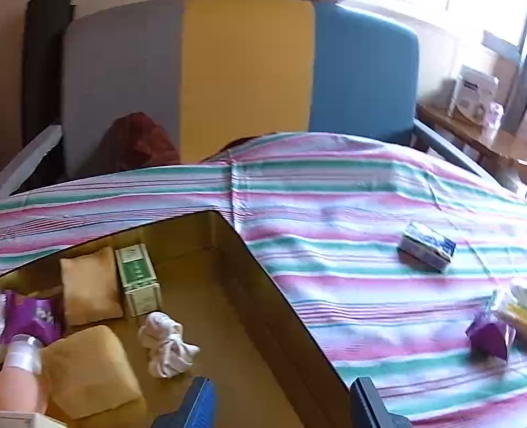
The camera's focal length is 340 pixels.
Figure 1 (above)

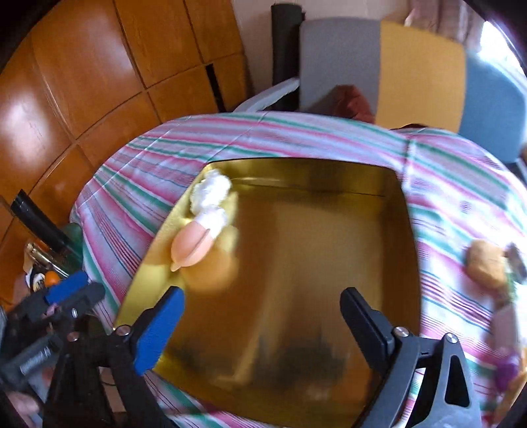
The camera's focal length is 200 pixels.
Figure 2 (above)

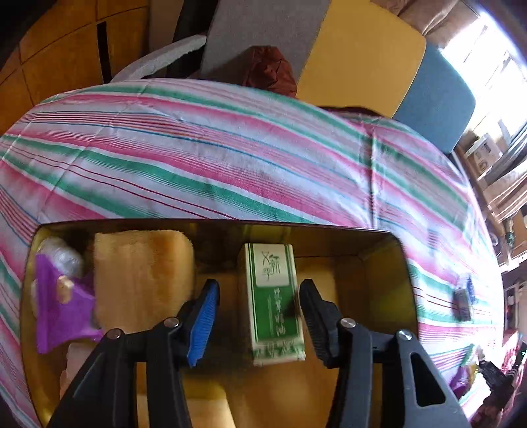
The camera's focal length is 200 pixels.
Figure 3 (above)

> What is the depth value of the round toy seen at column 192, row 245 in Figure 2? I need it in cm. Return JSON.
{"estimate_cm": 21.6}
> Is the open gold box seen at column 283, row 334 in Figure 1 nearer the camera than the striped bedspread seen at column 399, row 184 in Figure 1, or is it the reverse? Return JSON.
{"estimate": "open gold box"}
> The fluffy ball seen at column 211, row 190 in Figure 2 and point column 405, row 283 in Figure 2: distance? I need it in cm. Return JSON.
{"estimate_cm": 25.9}
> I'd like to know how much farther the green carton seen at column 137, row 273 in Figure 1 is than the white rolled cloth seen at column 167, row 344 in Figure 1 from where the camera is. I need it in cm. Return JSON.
{"estimate_cm": 6.1}
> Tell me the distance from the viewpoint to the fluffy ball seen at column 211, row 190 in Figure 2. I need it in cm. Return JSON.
{"estimate_cm": 26.7}
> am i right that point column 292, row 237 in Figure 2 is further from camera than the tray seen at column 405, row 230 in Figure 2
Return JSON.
{"estimate": true}
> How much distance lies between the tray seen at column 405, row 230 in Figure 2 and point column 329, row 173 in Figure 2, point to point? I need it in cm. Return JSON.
{"estimate_cm": 12.4}
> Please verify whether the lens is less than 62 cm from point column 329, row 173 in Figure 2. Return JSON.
{"estimate": true}
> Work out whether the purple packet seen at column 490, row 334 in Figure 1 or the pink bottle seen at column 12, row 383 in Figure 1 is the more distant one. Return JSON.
{"estimate": "purple packet"}
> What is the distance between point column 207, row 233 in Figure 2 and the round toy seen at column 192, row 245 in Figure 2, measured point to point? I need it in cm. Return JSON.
{"estimate_cm": 2.2}
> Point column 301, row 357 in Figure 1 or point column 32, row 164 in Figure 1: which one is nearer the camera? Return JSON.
{"estimate": "point column 301, row 357 in Figure 1"}
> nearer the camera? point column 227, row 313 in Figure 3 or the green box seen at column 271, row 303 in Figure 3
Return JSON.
{"estimate": "green box seen at column 271, row 303 in Figure 3"}
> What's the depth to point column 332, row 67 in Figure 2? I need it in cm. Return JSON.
{"estimate_cm": 62.7}
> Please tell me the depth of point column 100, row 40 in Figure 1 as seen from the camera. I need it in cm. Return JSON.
{"estimate_cm": 84.9}
